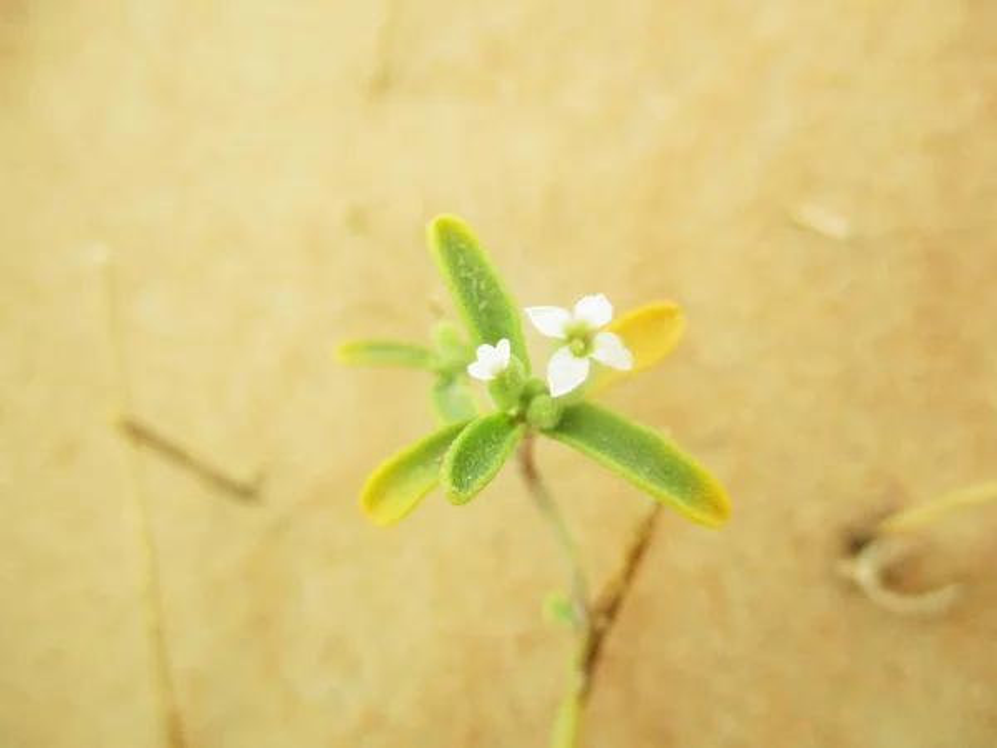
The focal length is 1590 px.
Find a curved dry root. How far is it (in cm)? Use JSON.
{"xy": [888, 595], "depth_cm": 10.2}
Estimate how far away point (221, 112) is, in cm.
11.7
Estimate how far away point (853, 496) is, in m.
0.10
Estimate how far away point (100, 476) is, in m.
0.11
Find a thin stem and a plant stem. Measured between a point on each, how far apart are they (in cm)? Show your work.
Thin stem: at (557, 531), depth ≈ 9.0 cm
Plant stem: at (186, 459), depth ≈ 10.9 cm
Gap across the image ≈ 2.5 cm
Depth gap = 10.9 - 9.0 = 1.9 cm
Straight-line distance = √(gap across the image² + depth gap²) = √(2.5² + 1.9²) = 3.1 cm
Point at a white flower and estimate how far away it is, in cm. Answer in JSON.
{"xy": [579, 341], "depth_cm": 8.0}
